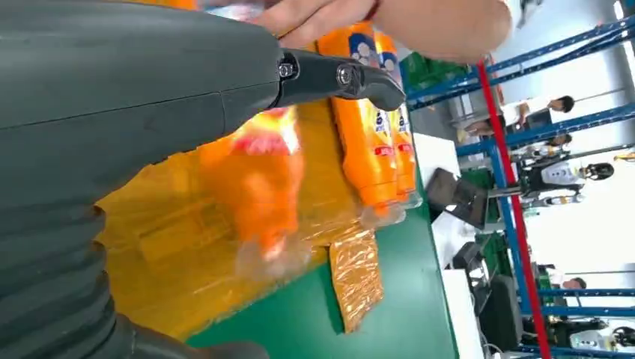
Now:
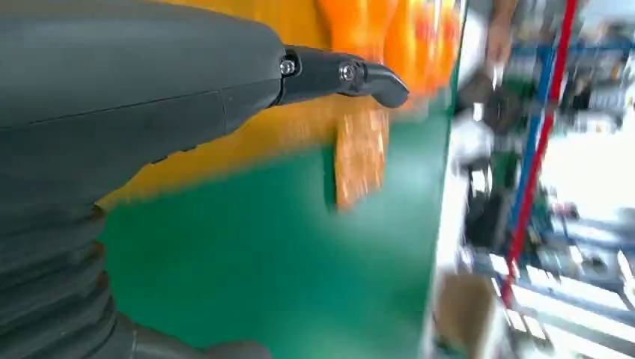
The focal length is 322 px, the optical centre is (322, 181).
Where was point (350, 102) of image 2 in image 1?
[335, 221]
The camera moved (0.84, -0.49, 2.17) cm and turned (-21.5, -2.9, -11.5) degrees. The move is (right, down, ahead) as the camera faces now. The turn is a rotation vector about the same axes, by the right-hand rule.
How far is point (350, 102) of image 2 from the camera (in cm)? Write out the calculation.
Same point in image 1: (335, 221)
Lens distortion: small
Without the rotation = (335, 221) rotated by (21.5, 2.9, 11.5) degrees = (356, 103)
Parallax in x = 356 - 350 = 6 px, too small to triangulate
Depth ≈ 37.3 cm
